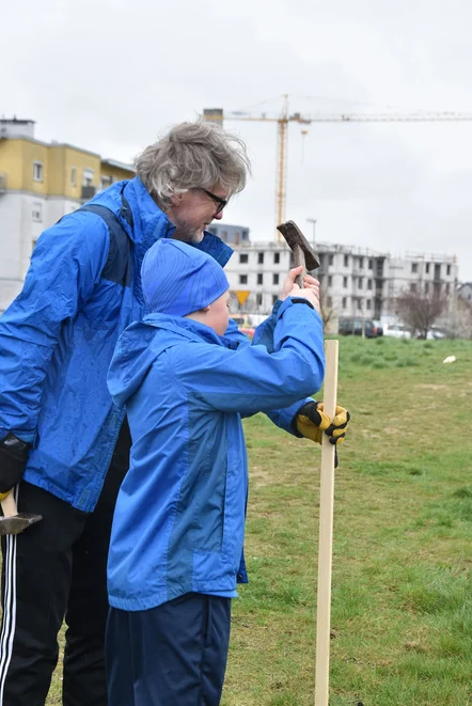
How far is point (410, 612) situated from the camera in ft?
16.2

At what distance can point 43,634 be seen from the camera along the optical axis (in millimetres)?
2960

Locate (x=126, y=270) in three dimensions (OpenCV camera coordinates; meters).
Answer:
(-0.38, -0.29, 3.11)

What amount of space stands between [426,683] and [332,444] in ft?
5.50

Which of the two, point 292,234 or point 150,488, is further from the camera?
point 292,234

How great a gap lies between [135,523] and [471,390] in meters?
13.4

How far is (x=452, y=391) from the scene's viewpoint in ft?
49.9

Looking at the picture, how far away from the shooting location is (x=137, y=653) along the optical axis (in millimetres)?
2541

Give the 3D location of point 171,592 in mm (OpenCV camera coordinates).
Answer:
(-180, 666, 2464)

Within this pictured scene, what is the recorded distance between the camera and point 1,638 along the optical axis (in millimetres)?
2960

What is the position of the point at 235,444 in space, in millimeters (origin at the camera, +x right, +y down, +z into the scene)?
(-2, 272, 2621)

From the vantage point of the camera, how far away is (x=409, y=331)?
61.7 metres

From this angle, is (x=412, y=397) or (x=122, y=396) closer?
(x=122, y=396)

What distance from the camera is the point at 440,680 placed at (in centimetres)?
399

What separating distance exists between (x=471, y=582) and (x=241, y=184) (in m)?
3.19

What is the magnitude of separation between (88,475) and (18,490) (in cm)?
24

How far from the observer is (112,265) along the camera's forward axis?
306cm

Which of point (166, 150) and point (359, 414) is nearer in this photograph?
point (166, 150)

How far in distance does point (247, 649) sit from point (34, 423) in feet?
7.01

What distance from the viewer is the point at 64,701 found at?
3361 millimetres

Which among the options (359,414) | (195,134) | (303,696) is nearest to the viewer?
(195,134)

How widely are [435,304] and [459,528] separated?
204 ft

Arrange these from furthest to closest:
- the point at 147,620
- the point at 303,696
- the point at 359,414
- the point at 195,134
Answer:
the point at 359,414 → the point at 303,696 → the point at 195,134 → the point at 147,620
